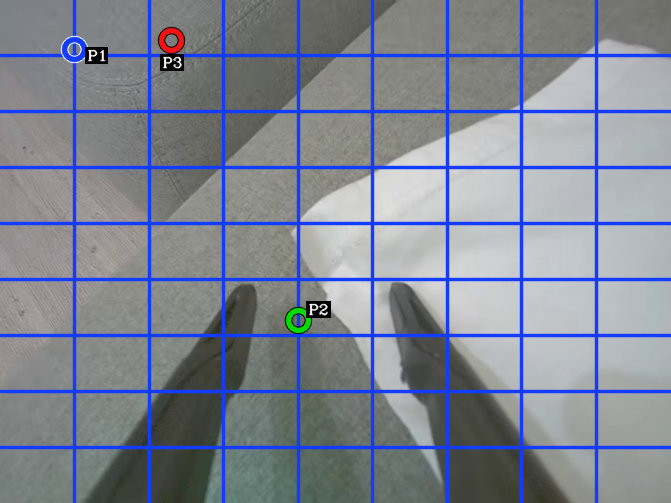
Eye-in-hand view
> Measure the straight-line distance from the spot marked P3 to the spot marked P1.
Roughly 3.1 in in a straight line.
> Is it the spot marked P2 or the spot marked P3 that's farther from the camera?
The spot marked P3 is further.
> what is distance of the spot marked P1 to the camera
It's roughly 9.3 in from the lens.
